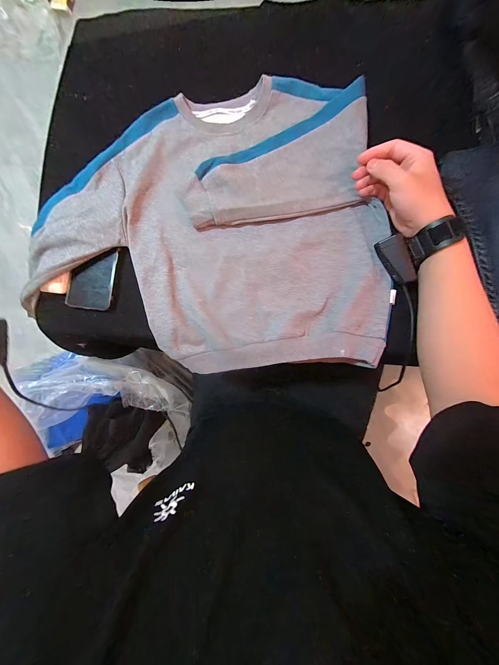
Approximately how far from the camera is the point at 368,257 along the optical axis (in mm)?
340

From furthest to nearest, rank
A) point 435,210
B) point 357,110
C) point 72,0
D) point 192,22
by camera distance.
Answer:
point 72,0, point 192,22, point 357,110, point 435,210

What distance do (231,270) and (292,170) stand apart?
0.626 feet

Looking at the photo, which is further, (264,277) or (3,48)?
(3,48)

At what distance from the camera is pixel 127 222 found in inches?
14.44

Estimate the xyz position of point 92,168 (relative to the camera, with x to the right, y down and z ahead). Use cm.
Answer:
(-27.2, -28.4, 39.2)

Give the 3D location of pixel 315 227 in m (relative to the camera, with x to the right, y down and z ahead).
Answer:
(0.103, -0.164, 0.353)

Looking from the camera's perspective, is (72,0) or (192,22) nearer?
(192,22)

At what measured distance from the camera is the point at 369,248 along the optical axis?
340 mm

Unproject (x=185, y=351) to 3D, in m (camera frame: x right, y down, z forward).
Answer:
(-0.100, 0.029, 0.353)

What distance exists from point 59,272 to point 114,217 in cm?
12.5

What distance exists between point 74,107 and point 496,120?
26.71 inches

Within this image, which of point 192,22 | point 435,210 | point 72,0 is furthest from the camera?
point 72,0

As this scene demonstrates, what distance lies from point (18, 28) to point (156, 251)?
2223 mm

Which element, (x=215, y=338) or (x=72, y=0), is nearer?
(x=215, y=338)

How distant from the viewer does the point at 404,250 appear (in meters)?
0.310

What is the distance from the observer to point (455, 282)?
0.290 meters

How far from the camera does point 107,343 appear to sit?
1.830 feet

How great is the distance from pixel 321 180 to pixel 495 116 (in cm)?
22.6

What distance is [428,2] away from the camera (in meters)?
0.338

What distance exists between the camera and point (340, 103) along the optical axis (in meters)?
0.337

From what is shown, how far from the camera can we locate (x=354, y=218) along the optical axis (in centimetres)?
35.0

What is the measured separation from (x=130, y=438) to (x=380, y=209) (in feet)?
2.450
